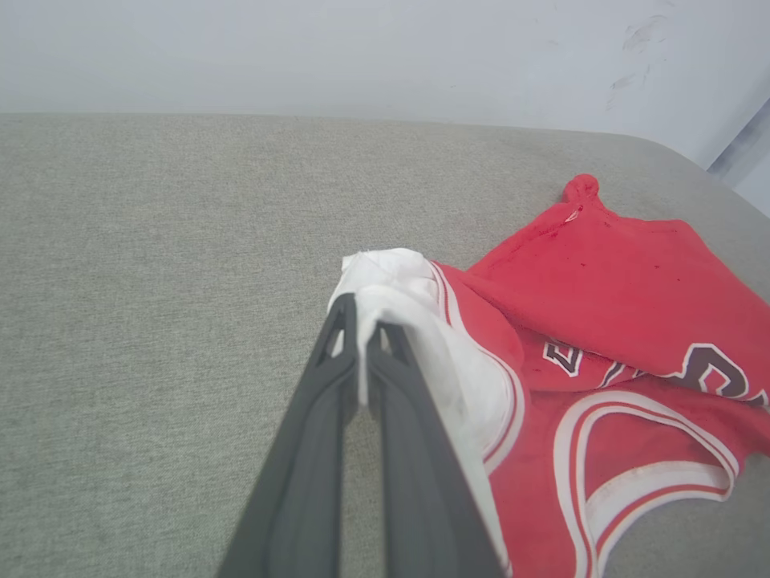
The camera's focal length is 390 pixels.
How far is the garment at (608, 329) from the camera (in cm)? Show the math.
Actual size ≈ 23.0 cm
Edge pixels: (547, 210), (695, 496)
Size in pixels = sqrt((695 - 547)^2 + (496 - 210)^2) = 322 px
Distance = focal length * actual size / size in pixels = 390 * 23.0 / 322 = 27.9 cm
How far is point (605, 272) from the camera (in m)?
0.314
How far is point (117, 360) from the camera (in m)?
0.203
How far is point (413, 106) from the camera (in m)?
0.670
